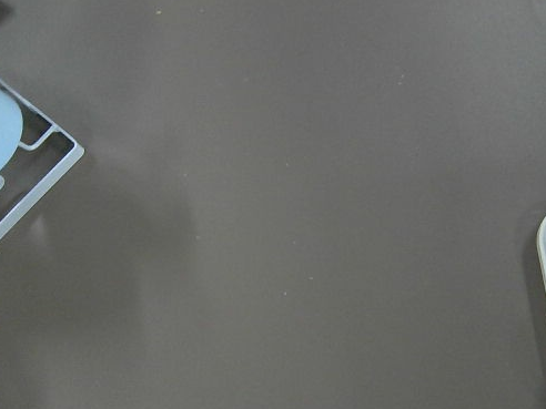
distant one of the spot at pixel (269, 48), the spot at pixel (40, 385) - the spot at pixel (269, 48)
